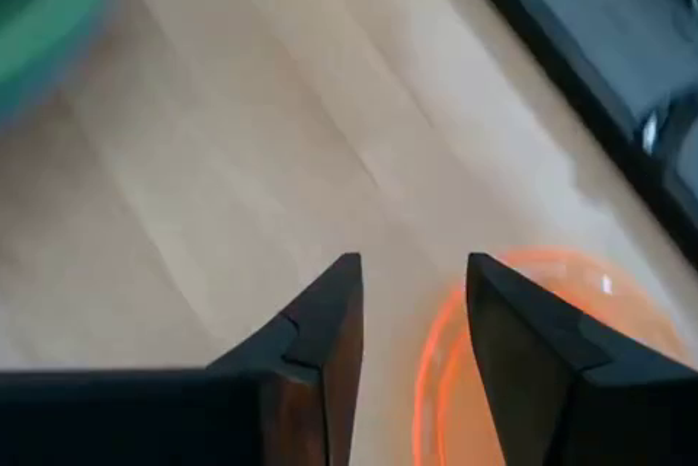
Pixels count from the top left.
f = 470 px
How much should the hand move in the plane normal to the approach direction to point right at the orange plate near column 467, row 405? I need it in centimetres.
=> right: 3.0 / down: 8.8
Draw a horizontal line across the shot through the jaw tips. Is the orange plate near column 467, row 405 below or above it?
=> below
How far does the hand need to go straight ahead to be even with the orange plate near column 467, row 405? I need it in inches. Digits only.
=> 2.2
